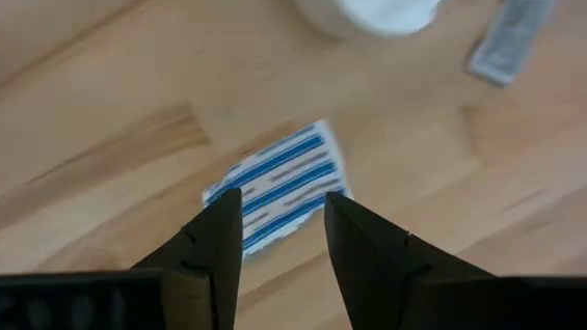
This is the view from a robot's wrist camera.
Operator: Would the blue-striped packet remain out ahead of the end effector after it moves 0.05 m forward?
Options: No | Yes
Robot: Yes
